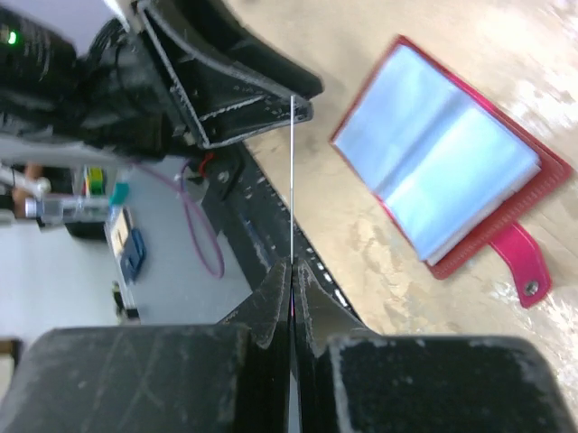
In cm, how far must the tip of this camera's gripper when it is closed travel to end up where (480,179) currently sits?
13.6

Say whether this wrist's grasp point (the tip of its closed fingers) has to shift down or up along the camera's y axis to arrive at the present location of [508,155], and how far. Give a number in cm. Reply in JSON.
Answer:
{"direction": "up", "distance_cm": 5.6}

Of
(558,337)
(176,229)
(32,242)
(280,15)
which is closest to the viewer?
(558,337)

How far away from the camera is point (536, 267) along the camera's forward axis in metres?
0.193

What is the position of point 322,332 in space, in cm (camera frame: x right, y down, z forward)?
(0.5, 2.3, 7.3)

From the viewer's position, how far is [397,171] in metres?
0.262

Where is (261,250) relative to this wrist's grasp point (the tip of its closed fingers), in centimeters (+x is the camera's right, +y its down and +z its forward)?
(-3.8, 1.5, 26.1)

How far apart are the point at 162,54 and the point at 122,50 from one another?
43 millimetres

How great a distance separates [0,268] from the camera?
94.57 inches

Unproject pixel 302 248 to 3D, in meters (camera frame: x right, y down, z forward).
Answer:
(0.007, 0.027, 0.360)

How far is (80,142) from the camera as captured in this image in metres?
0.324

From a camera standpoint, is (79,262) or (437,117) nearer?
(437,117)

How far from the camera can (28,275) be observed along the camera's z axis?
2.453 m

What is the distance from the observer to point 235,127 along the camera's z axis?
263mm

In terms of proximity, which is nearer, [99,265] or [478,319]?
[478,319]

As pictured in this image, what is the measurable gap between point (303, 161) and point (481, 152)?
0.179m

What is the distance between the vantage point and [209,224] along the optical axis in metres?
0.505

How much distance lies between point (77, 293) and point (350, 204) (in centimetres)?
279.2

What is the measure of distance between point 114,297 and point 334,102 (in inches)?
108.25

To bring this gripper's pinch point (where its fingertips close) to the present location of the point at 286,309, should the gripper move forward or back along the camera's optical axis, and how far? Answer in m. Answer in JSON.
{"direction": "back", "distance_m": 0.060}

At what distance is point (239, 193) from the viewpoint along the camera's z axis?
44.4 centimetres

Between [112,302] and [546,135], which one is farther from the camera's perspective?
[112,302]

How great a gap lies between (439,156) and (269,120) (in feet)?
0.394

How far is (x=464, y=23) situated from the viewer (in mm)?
233

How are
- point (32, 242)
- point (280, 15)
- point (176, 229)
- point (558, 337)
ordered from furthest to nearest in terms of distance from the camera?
point (32, 242) → point (176, 229) → point (280, 15) → point (558, 337)

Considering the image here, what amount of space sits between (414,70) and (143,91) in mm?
196

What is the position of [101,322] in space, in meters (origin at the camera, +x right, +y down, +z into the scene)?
(-1.368, 0.707, 2.476)
